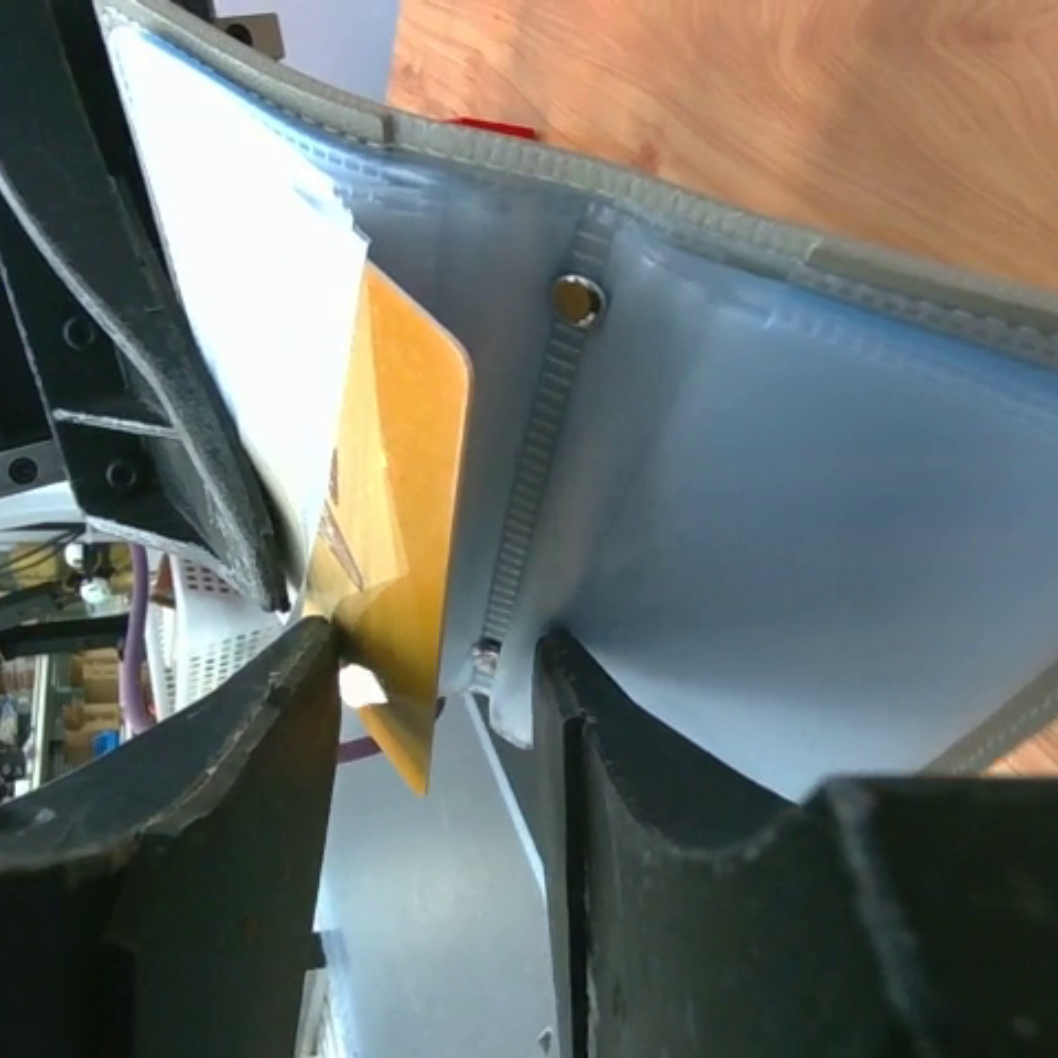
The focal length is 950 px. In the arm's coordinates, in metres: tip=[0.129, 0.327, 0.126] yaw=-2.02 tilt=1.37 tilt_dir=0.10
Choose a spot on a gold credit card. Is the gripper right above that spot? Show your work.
Gold credit card: pixel (382, 549)
Going straight down, the gripper lands at: (473, 637)
Gap right in the image ~ 0.021 m (measured in the arm's xy plane; from this camera angle, the point appears left of the landing spot)
Gap up in the image ~ 0.011 m
Image right, in the arm's axes = (cos(yaw), sin(yaw)) = (cos(-2.02), sin(-2.02)) = (-0.434, -0.901)
Image up, in the arm's axes = (-sin(yaw), cos(yaw)) = (0.901, -0.434)
Move = gap right * image right + gap up * image up = 0.021 * (-0.434, -0.901) + 0.011 * (0.901, -0.434) = (0.001, -0.024) m
New position = tip + move = (0.129, 0.327) + (0.001, -0.024) = (0.130, 0.303) m
Length of the move = sqrt(0.001**2 + (-0.024)**2) = 0.024 m
Lined up (within 0.02 m)? 0.024 >= 0.02, so no
